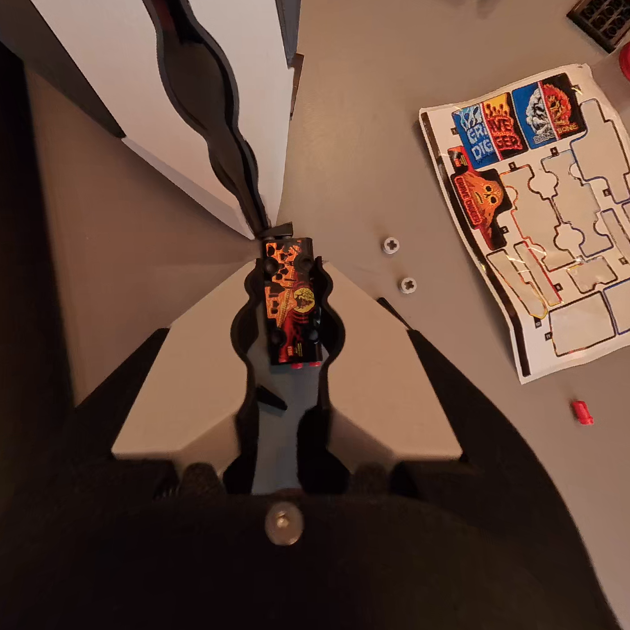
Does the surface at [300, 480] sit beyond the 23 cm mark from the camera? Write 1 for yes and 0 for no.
0

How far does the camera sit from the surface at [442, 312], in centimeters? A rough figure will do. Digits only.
17

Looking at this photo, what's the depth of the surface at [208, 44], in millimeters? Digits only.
94

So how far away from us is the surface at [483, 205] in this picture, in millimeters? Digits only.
171

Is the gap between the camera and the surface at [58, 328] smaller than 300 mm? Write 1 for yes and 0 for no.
1

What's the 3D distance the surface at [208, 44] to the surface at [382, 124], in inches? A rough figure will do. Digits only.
4

